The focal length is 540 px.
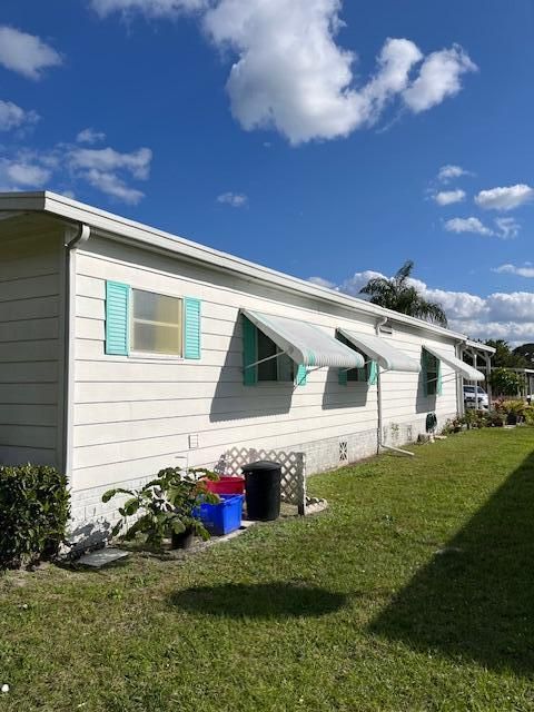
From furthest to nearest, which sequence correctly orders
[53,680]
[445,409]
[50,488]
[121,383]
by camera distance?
[445,409] > [121,383] > [50,488] > [53,680]

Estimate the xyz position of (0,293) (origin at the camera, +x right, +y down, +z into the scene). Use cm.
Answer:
(-311, -73, 631)

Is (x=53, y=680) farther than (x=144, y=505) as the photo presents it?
No

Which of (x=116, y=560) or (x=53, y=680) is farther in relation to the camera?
(x=116, y=560)

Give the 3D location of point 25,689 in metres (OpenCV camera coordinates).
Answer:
(-1.43, 1.97, 3.20)

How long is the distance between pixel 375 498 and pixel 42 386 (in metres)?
5.12

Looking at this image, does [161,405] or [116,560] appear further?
[161,405]

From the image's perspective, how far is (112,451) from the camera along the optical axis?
242 inches

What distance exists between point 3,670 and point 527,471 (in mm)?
9917

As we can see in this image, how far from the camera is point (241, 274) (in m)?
8.47

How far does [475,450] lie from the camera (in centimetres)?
1398

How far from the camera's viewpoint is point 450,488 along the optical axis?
29.4 ft

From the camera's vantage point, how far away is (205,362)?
7.75 meters

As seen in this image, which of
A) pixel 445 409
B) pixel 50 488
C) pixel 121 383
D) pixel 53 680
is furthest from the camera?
pixel 445 409

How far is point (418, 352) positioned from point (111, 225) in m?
12.7

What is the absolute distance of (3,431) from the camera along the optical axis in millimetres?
6125

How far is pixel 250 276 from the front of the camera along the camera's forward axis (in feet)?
28.4

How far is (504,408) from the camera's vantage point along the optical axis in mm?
22750

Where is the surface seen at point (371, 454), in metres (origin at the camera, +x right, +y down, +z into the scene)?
(2.52, 2.38, 13.09)

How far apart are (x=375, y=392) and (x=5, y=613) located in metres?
10.5

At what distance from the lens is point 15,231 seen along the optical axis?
19.7 ft

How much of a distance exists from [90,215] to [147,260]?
1.18 m

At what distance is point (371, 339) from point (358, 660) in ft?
31.1
